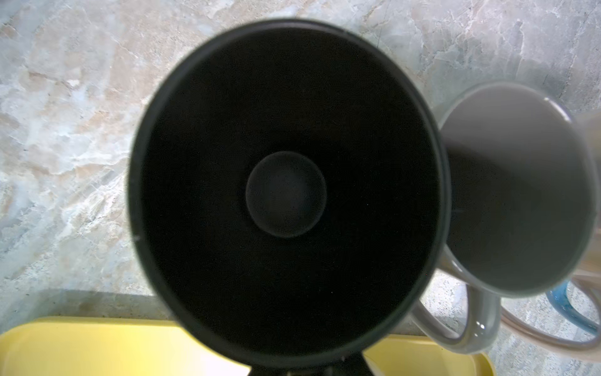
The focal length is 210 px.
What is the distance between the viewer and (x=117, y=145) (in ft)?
0.54

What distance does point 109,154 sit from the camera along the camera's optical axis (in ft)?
0.54

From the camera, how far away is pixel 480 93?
83 millimetres

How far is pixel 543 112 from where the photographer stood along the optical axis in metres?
0.09

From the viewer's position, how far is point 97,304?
0.15 m

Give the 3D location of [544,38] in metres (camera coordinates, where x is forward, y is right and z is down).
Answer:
(0.235, 0.262, -0.153)

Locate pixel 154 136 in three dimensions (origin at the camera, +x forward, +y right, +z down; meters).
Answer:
(0.053, -0.039, -0.011)

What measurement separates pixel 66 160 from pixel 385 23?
29.2cm

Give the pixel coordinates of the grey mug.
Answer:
(517, 195)

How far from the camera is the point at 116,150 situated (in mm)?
164

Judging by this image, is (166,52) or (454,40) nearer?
(166,52)

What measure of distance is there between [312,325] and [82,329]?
18.9 cm

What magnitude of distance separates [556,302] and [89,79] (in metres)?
0.42

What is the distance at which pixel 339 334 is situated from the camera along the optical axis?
0.197 feet

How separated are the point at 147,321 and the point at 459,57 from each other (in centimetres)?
35.2

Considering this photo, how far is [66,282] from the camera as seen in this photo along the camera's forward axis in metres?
0.15

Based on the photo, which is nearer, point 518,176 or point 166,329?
point 518,176

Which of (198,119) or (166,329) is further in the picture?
(166,329)
